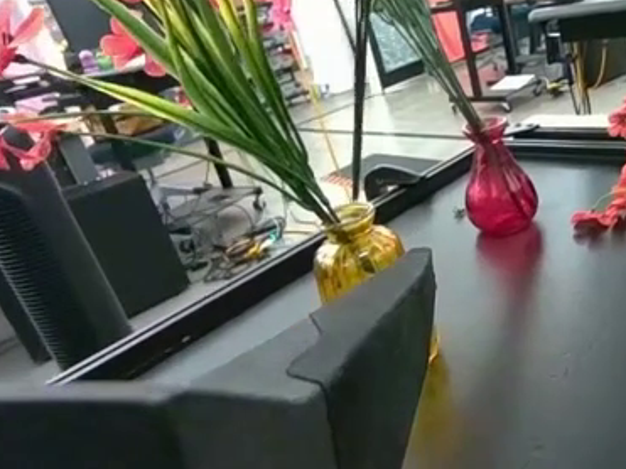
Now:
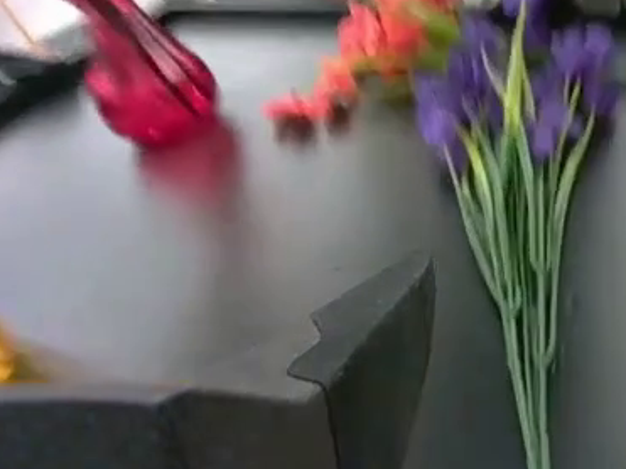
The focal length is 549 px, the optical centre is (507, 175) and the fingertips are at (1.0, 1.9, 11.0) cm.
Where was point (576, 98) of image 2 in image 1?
out of view
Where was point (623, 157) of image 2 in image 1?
out of view
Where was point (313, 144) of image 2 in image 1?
[600, 241]
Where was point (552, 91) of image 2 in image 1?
out of view
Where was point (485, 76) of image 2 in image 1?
out of view
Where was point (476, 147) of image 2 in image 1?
out of view
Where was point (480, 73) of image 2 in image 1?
out of view
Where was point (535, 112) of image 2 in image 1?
out of view
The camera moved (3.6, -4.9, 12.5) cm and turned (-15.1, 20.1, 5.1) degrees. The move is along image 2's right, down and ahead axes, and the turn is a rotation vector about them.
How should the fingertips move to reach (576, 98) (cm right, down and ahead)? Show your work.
Match in image 1: out of view, so can't triangulate
Estimated depth ≈ 30.5 cm
Right of the camera = (x - centre x) · depth / focal length = (576 - 507) · 30.5 / 549 = 3.8 cm
Down from the camera = (y - centre y) · depth / focal length = (98 - 175) · 30.5 / 549 = -4.3 cm
Offset = (right, down, depth) - fingertips = (3.8, -4.3, 30.5) - (1.0, 1.9, 11.0) = (2.8, -6.2, 19.5) cm
Would closing now pinch that exact spot? no
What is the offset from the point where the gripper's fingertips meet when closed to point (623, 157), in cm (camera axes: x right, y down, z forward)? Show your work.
Match in image 1: out of view, so can't triangulate
Estimated depth ≈ 29.1 cm
Right of the camera = (x - centre x) · depth / focal length = (623 - 507) · 29.1 / 549 = 6.1 cm
Down from the camera = (y - centre y) · depth / focal length = (157 - 175) · 29.1 / 549 = -1.0 cm
Offset = (right, down, depth) - fingertips = (6.1, -1.0, 29.1) - (1.0, 1.9, 11.0) = (5.1, -2.9, 18.1) cm
Would closing now pinch that exact spot? no
